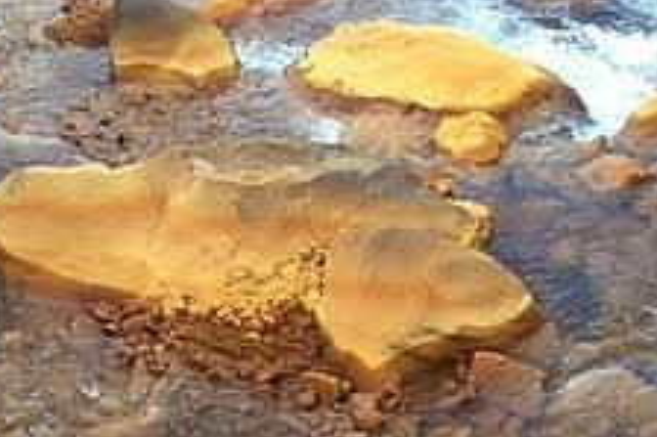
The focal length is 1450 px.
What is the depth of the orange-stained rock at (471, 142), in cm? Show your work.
Edges: (432, 139), (510, 139)
Physical size ~ 32.8 cm
Size in pixels = 510 - 432 = 78 px
Depth = focal length * physical size / size in pixels = 1450 * 32.8 / 78 = 609.7 cm
